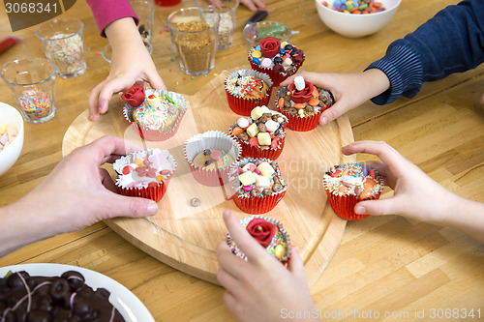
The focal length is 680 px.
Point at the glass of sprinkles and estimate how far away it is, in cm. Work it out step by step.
Position in the image: (64, 45)
Edges: (54, 19), (75, 75)
Size in the image = √((75 − 54)² + (75 − 19)²) = 60 px
Real size ≈ 7.5 cm
Distance = focal length × real size ÷ size in the image = 680 × 7.5 ÷ 60 = 85.0 cm
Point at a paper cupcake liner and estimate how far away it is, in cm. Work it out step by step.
Position in the image: (146, 190)
Edges: (115, 161), (165, 192)
Size in the image = √((165 − 115)² + (192 − 161)²) = 59 px
Real size ≈ 5.9 cm
Distance = focal length × real size ÷ size in the image = 680 × 5.9 ÷ 59 = 68.0 cm
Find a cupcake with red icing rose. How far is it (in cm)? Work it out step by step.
Position in the image: (154, 112)
Edges: (121, 97), (180, 122)
Size in the image = √((180 − 121)² + (122 − 97)²) = 64 px
Real size ≈ 7.2 cm
Distance = focal length × real size ÷ size in the image = 680 × 7.2 ÷ 64 = 76.5 cm
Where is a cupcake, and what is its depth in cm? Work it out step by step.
Position in the image: (144, 173)
Edges: (116, 181), (175, 165)
Size in the image = √((175 − 116)² + (181 − 165)²) = 61 px
Real size ≈ 6.2 cm
Distance = focal length × real size ÷ size in the image = 680 × 6.2 ÷ 61 = 69.1 cm
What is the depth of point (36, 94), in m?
0.776
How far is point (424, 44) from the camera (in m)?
0.806
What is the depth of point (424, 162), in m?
0.743
